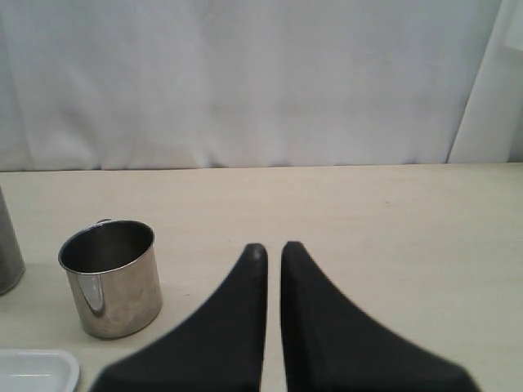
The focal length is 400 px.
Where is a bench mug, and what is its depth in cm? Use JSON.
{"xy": [111, 277], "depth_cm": 34.3}
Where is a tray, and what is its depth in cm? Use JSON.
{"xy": [37, 371], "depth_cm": 34.4}
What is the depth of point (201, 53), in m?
0.634
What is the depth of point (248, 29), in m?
0.618
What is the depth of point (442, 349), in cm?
36.4
